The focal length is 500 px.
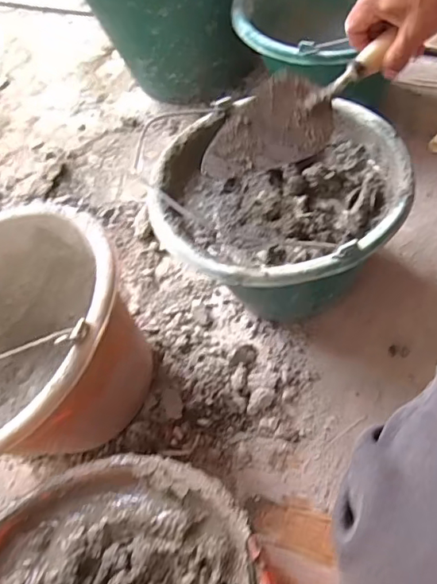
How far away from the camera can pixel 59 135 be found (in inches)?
36.27

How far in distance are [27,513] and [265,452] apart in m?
0.24

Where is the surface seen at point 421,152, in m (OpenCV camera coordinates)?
(0.317, -0.214, 0.718)

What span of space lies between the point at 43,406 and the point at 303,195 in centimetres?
33.8

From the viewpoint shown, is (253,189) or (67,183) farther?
(67,183)

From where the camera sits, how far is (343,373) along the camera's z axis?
0.57 metres

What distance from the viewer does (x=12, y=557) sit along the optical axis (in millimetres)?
412

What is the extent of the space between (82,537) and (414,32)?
1.678 ft

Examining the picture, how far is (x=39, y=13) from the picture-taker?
1.16m

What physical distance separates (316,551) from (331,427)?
12.4 cm

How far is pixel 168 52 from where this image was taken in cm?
80.8

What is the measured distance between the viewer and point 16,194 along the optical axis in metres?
0.86

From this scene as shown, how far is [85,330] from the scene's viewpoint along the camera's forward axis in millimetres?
430

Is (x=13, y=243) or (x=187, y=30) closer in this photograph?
(x=13, y=243)

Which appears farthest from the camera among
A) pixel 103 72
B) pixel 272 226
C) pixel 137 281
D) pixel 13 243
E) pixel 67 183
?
pixel 103 72

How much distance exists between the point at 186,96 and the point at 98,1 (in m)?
0.19

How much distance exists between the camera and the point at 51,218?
0.55 m

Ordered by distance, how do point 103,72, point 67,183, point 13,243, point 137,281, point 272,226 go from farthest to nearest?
point 103,72, point 67,183, point 137,281, point 13,243, point 272,226

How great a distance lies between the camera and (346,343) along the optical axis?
588mm

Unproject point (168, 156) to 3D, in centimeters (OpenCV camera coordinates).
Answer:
(-4.6, -15.0, 56.9)

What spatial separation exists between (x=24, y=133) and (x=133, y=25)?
291mm

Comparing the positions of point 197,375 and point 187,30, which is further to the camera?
point 187,30

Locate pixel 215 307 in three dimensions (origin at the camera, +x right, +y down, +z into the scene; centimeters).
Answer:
(0.6, 2.0, 65.7)
